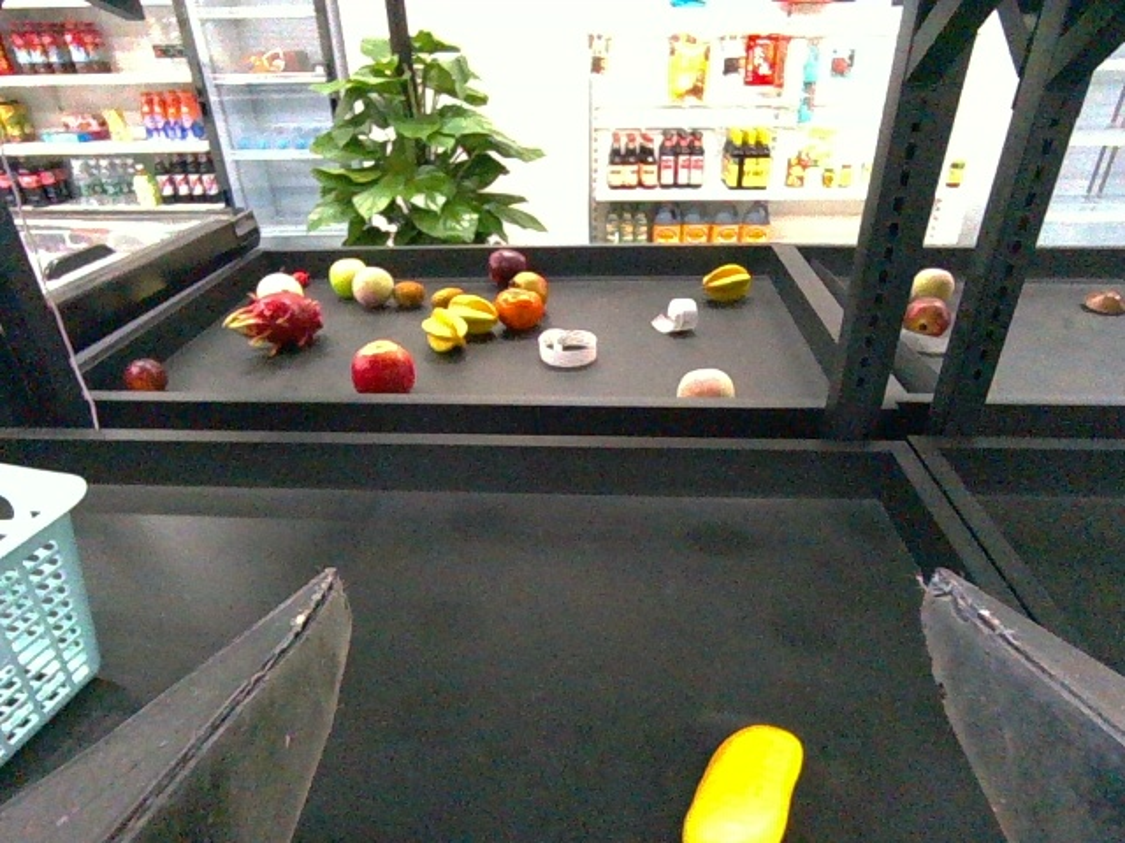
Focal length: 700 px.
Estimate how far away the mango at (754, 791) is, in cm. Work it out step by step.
Physical size ~ 6.3 cm
Edges: (702, 777), (792, 801)
Apparent size = sqrt((792 - 702)**2 + (801 - 777)**2) = 93 px
Distance = focal length * physical size / apparent size = 700 * 6.3 / 93 = 47.4 cm
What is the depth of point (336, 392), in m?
1.07
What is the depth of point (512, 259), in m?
1.44
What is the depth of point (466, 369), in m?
1.13
